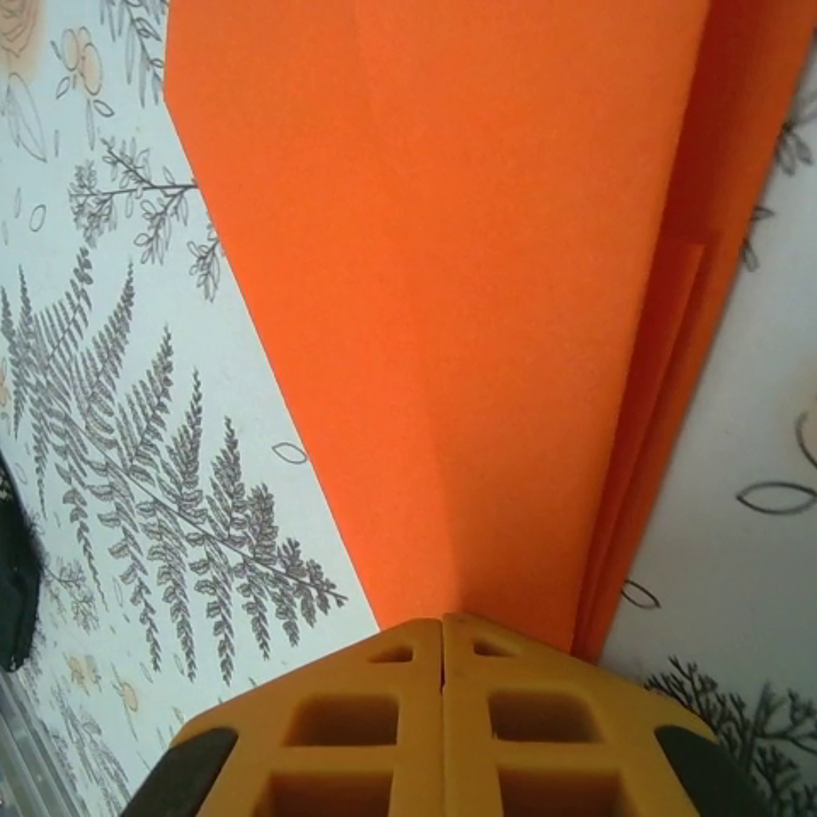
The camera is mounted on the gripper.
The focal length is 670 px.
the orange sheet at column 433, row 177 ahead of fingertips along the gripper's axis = 1.4 cm
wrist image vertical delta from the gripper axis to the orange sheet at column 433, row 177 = 6.1 cm up
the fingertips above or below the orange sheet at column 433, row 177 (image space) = below
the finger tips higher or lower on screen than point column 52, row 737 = higher
